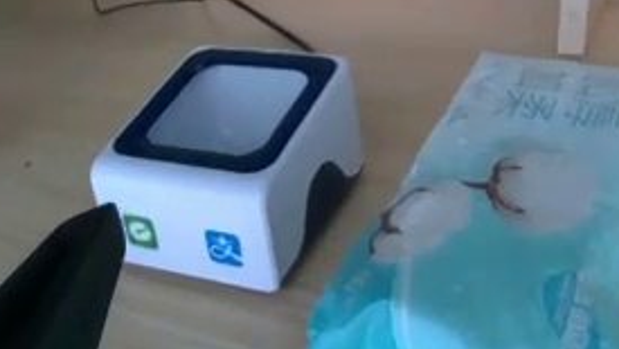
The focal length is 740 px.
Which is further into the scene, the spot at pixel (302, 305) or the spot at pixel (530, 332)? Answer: the spot at pixel (302, 305)
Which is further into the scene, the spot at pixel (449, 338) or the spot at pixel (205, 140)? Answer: the spot at pixel (205, 140)
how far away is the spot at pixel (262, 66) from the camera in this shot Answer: 370 mm
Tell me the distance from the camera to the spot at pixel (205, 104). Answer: 354 mm
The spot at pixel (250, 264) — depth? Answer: 326 mm
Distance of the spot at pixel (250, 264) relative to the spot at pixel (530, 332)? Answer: 142 mm
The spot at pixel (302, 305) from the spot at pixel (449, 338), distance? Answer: 109 mm
